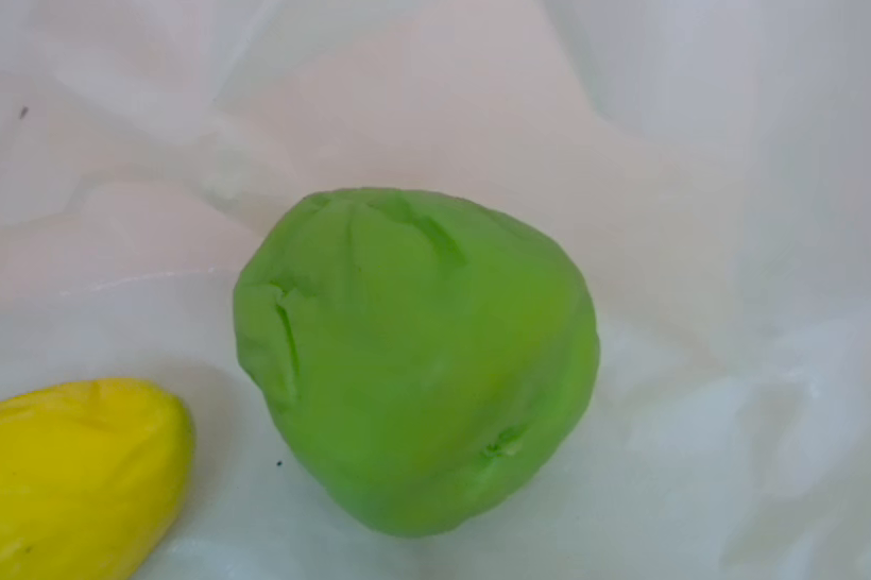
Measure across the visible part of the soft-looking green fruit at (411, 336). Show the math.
Actual size ~ 7.7 cm
Edges: (288, 213), (541, 466)
Size in the image = sqrt((541 - 288)**2 + (466 - 213)**2) = 358 px
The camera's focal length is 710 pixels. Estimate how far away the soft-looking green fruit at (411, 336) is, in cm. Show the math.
Depth = focal length * actual size / size in the image = 710 * 7.7 / 358 = 15.3 cm
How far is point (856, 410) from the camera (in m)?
0.197
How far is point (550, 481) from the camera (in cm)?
18.4
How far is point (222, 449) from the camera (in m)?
0.188
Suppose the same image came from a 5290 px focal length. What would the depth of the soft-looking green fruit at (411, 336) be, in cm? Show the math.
Depth = focal length * actual size / size in the image = 5290 * 7.7 / 358 = 113.8 cm
